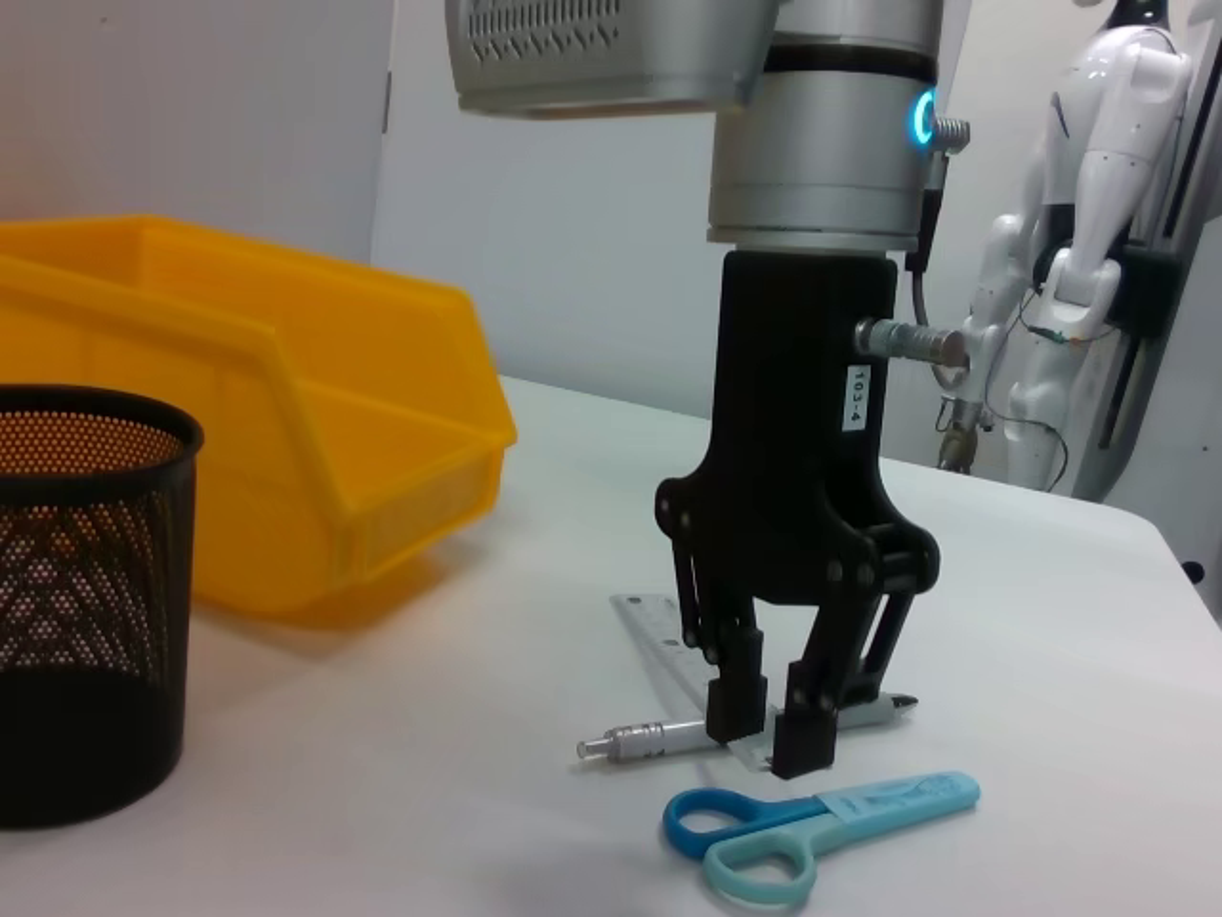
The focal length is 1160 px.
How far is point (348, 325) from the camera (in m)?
0.543
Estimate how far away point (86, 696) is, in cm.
32.0
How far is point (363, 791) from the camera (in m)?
0.364
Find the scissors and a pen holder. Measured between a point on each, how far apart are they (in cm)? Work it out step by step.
Scissors: at (799, 830), depth ~ 36.7 cm
Pen holder: at (104, 572), depth ~ 31.1 cm
Offset in the image plane ~ 21.2 cm
Depth offset = 36.7 - 31.1 = 5.6 cm
Total distance = sqrt(offset in the image plane**2 + depth offset**2) = sqrt(21.2**2 + 5.6**2) = 21.9 cm
